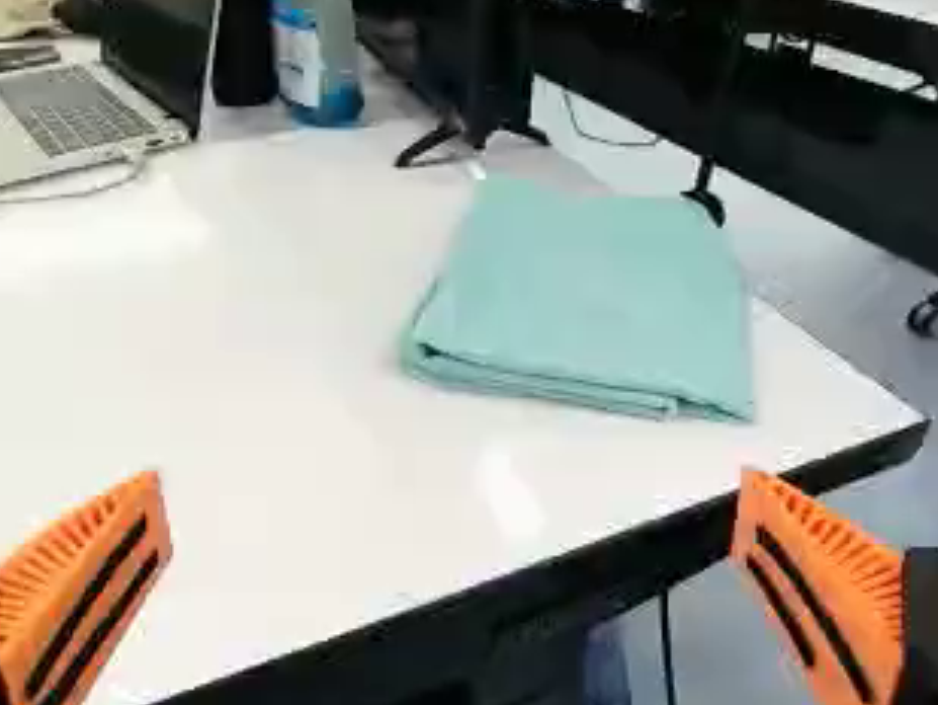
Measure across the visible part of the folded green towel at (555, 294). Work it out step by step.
True span ≈ 19.3 cm
Endpoints: (435, 279), (748, 318)
Span in pixels = sqrt((748 - 435)^2 + (318 - 279)^2) = 315 px
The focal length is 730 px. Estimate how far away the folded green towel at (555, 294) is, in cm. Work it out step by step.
Distance = focal length * true span / span in pixels = 730 * 19.3 / 315 = 44.7 cm
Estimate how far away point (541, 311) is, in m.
0.43
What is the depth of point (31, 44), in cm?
95.8
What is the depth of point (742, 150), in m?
0.65
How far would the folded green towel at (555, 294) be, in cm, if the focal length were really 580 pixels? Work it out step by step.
Distance = focal length * true span / span in pixels = 580 * 19.3 / 315 = 35.5 cm
